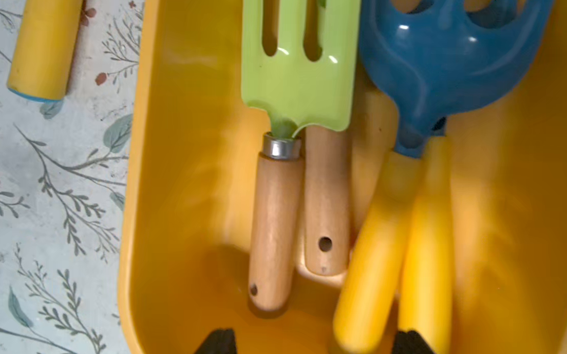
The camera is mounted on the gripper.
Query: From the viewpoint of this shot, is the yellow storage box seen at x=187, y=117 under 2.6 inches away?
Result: No
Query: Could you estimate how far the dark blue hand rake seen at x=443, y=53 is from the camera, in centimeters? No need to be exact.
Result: Approximately 14 centimeters
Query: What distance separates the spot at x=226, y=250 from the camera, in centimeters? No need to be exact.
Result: Approximately 20 centimeters
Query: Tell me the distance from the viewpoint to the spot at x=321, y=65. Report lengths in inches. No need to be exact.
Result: Approximately 6 inches
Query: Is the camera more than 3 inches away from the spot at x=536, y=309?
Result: Yes
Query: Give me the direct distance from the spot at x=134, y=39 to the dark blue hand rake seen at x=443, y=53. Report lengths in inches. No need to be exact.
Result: Approximately 7 inches
